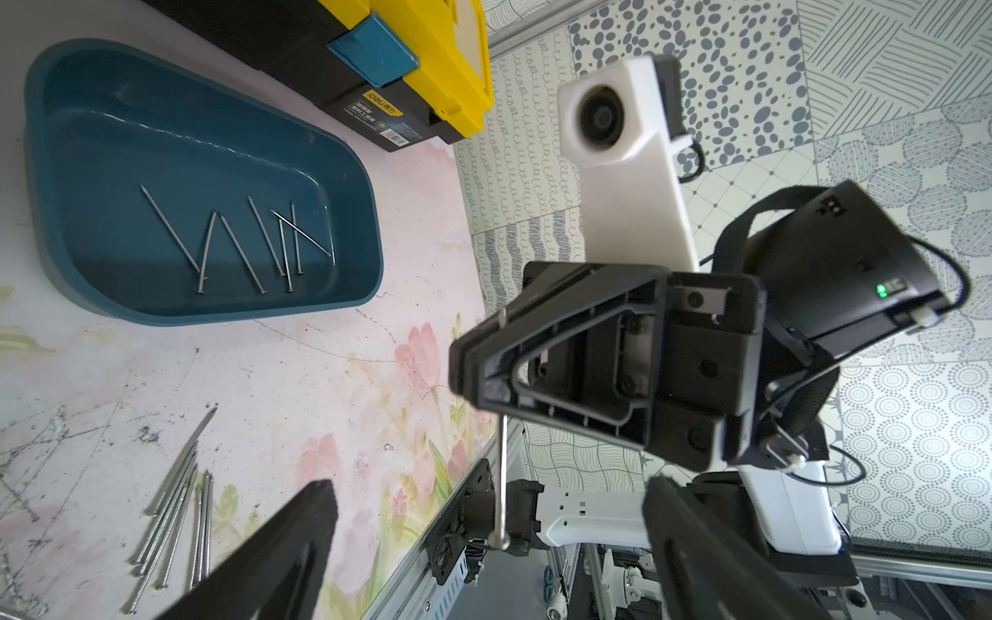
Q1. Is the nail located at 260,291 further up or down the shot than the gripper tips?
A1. up

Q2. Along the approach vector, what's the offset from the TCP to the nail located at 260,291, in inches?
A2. 9.2 inches

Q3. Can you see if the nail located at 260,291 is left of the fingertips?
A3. yes

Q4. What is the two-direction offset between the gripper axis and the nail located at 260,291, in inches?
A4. 8.5 inches left, 2.0 inches down

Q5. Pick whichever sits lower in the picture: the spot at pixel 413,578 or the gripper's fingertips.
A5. the spot at pixel 413,578

